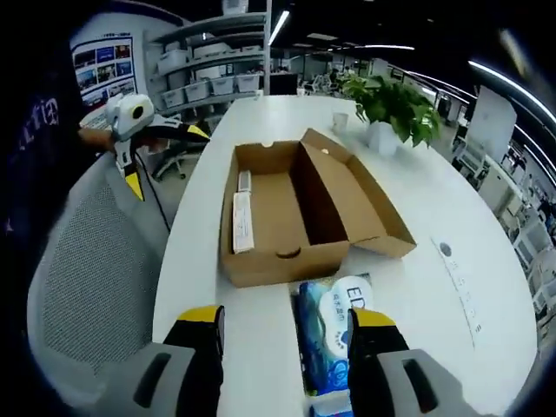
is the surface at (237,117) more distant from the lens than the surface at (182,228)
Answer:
yes
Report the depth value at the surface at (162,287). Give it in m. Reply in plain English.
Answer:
Depth: 0.242 m.
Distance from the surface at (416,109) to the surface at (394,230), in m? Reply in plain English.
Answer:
Estimated: 0.419 m.
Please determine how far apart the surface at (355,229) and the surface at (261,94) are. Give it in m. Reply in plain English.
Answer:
~1.446 m
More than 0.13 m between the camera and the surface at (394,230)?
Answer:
yes
